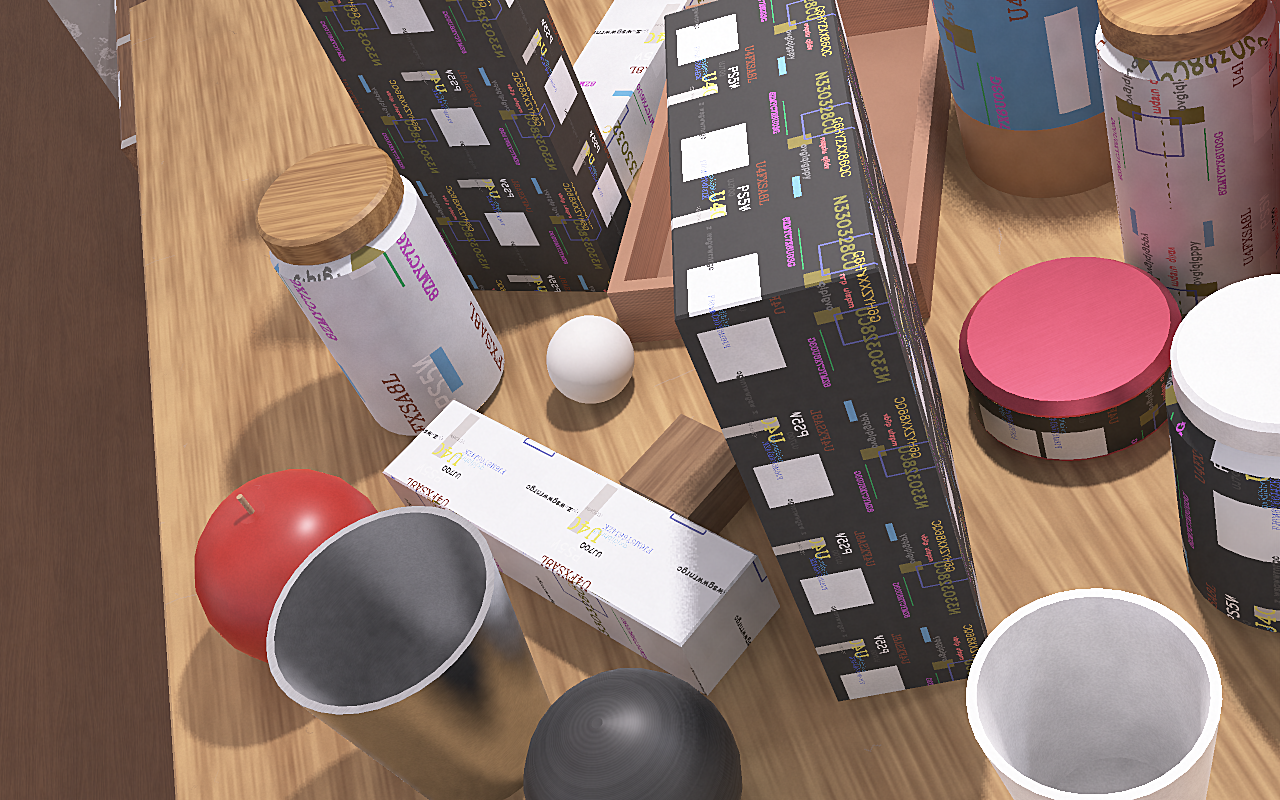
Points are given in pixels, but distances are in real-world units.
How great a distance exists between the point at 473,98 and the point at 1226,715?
0.40 meters

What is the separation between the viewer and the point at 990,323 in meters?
0.62

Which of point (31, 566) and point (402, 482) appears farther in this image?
point (31, 566)

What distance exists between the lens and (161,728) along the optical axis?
165.0 cm

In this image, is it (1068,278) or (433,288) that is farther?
(433,288)

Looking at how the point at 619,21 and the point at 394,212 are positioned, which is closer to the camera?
the point at 394,212

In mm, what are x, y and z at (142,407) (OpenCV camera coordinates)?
(-647, 10, 2029)

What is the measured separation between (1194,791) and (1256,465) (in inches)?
3.92

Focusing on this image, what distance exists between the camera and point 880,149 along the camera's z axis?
76.5 centimetres

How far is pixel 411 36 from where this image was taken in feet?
2.20

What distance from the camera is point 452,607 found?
0.60 meters

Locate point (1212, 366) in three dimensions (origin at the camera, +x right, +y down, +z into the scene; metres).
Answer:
(0.175, -0.010, 0.478)

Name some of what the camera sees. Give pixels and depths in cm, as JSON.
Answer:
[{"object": "can", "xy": [1070, 357], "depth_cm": 59.8}, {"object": "jar", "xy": [379, 286], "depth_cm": 66.4}]

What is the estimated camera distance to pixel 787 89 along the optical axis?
0.48 metres

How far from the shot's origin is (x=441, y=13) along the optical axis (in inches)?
25.75

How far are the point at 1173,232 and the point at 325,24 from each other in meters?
0.37

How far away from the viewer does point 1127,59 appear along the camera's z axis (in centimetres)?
55.8

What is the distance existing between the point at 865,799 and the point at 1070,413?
163 millimetres
